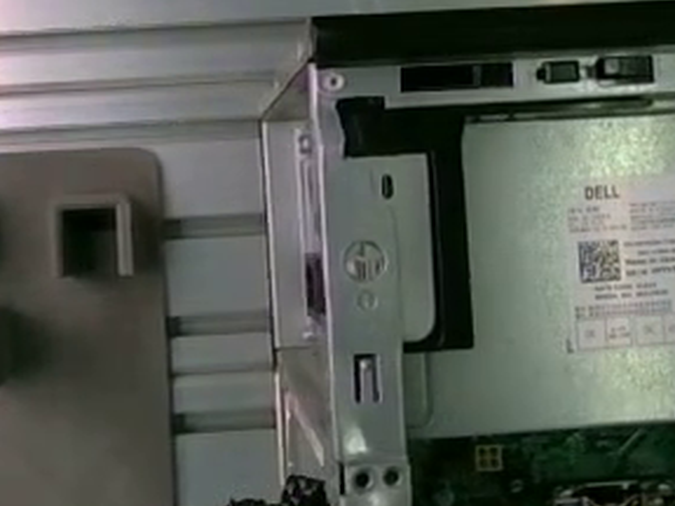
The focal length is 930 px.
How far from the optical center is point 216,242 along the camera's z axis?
38.0 centimetres

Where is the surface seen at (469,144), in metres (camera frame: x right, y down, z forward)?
(0.032, -0.027, 0.230)

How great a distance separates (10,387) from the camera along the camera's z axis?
36.3 centimetres

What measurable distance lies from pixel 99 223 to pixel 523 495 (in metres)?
0.197

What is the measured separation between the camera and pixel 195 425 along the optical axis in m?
0.384

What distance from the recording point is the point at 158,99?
1.224ft

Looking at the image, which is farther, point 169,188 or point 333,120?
point 169,188

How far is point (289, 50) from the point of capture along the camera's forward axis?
0.380 m

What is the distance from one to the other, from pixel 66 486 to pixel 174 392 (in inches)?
2.23

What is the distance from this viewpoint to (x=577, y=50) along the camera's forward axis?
8.81 inches

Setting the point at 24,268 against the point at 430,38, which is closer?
the point at 430,38

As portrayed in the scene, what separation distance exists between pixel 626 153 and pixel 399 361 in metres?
0.077

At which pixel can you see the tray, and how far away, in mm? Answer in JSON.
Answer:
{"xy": [48, 375], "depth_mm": 366}

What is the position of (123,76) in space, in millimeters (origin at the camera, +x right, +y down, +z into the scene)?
(-88, -73, 370)

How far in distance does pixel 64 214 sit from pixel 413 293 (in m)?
0.164

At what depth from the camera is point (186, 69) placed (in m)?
0.374

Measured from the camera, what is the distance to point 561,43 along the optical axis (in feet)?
0.729

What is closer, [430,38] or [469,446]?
[430,38]
